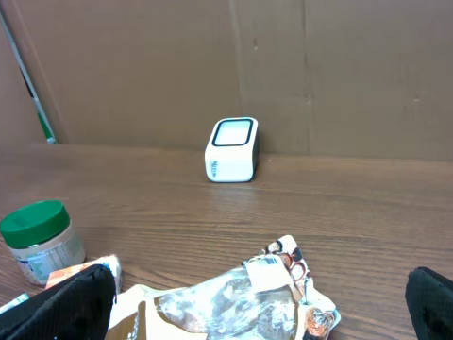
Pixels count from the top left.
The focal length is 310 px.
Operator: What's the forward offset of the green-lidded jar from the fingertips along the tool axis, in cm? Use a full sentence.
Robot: Looking down the gripper's axis, the fingertips are behind the green-lidded jar by 20.6 centimeters.
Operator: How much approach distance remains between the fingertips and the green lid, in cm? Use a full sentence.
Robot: The fingertips would come level with the green lid after a forward move of 21.8 centimeters.
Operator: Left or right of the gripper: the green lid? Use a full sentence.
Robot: Measured against the claw, the green lid lies left.
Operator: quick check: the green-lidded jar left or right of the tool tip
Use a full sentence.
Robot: For alignment with the green-lidded jar, the direction of travel is left.
